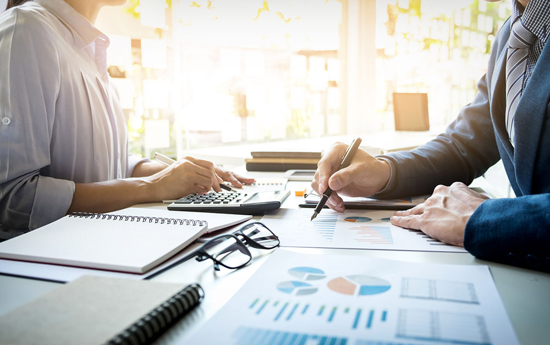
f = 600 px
Which is closer: the document with charts at pixel <348, 231>, the black pen at pixel <342, 165>? Tell me briefly.
That would be the document with charts.
Of the two, the calculator at pixel <231, 202> and the eyeglasses at pixel <231, 247>, which one is farther back? Tell me briefly.
The calculator is deeper.
Measure how far the calculator at pixel <231, 202> and the document with charts at pixel <348, 231> are from each other. Tell me briefly.
About 0.182 meters apart.
Is it the case that the spot at pixel <463, 150> is closer to the camera than the spot at pixel <543, 75>? Answer yes or no.
no
Compared with the spot at pixel <546, 232>, is the spot at pixel <31, 195> closer to the camera? Answer yes or no.
no
Based on this photo, what's the distance between the eyeglasses at pixel <231, 247> and the spot at pixel <31, 195>? Tell me briefly.
Close to 0.381 meters.
